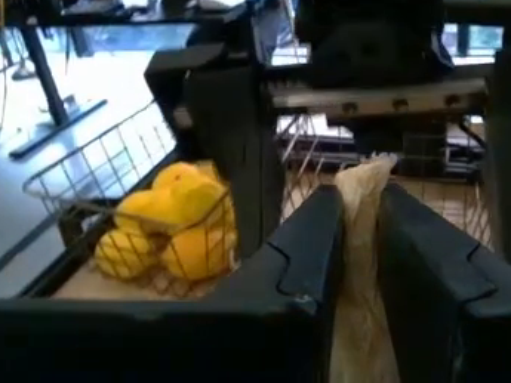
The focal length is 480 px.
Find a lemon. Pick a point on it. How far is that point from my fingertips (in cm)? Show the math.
Where the fingertips would meet: at (361, 204), depth ≈ 11.0 cm
Lemon: at (126, 258), depth ≈ 50.3 cm
Forward = object depth - fingertip depth = 50.3 - 11.0 = 39.3 cm
Right of the fingertips ≈ -21.0 cm
Down from the fingertips ≈ 12.5 cm
Distance = sqrt(forward^2 + right^2 + down^2) = sqrt(39.3^2 + (-21.0)^2 + 12.5^2) = 46.3 cm
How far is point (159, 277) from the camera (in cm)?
51.3
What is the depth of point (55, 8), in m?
2.211
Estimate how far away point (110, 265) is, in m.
0.508
